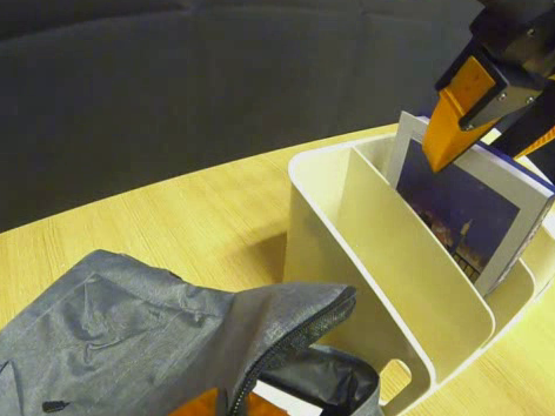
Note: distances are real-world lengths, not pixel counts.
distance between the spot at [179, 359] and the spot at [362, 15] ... 26.2in
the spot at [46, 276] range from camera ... 17.5in
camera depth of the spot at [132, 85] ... 18.1in
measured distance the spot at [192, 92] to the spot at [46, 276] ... 14.6in
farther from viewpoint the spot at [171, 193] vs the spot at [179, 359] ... The spot at [171, 193]
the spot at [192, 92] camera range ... 20.7in
